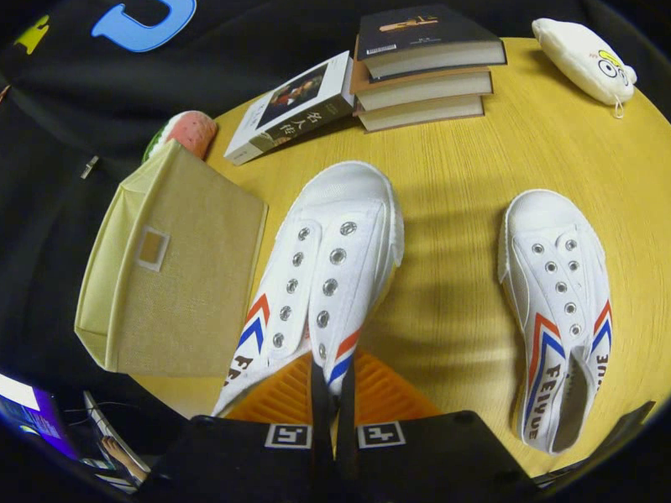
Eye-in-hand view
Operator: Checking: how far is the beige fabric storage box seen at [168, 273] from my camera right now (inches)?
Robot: Looks like 9.4 inches.
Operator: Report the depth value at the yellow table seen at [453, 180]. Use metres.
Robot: I'd say 0.266 metres.
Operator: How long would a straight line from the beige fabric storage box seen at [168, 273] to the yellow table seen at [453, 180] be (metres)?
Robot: 0.314 metres or so.
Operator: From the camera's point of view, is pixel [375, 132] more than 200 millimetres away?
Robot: yes
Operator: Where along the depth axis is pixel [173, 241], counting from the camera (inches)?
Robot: Maybe 9.7 inches.
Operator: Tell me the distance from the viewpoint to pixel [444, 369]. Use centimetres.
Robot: That's 20.6 centimetres.
